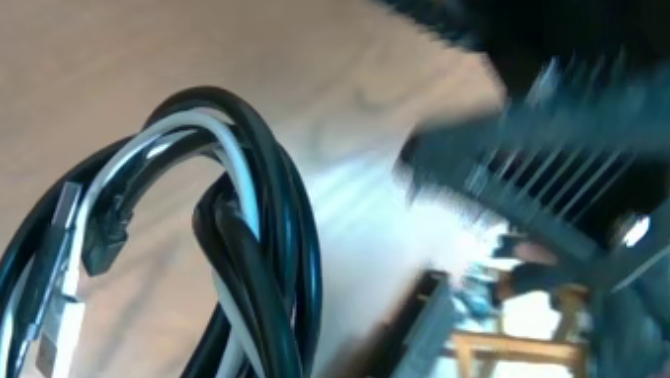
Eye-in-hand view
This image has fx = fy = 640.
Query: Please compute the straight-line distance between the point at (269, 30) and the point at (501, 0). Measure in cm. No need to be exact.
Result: Roughly 22 centimeters
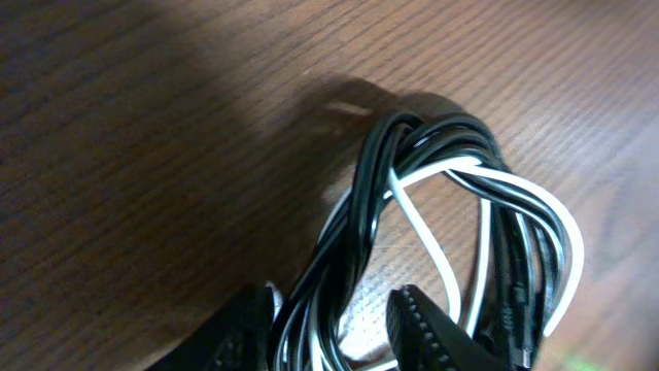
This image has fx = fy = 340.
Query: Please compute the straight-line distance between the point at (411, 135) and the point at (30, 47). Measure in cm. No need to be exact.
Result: Roughly 10 centimeters
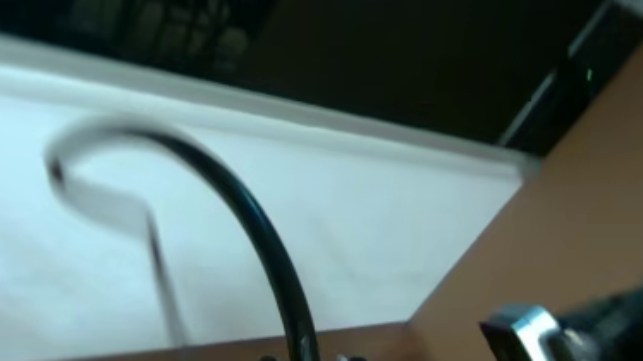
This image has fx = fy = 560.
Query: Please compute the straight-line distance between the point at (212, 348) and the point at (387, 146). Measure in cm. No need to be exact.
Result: Roughly 39 centimeters
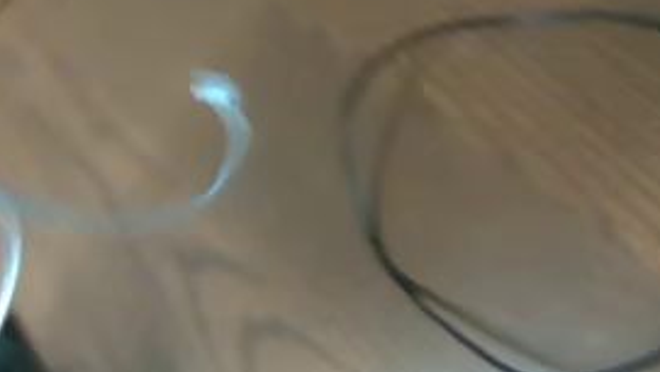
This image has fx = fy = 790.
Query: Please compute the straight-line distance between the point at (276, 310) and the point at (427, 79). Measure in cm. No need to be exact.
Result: Roughly 21 centimeters
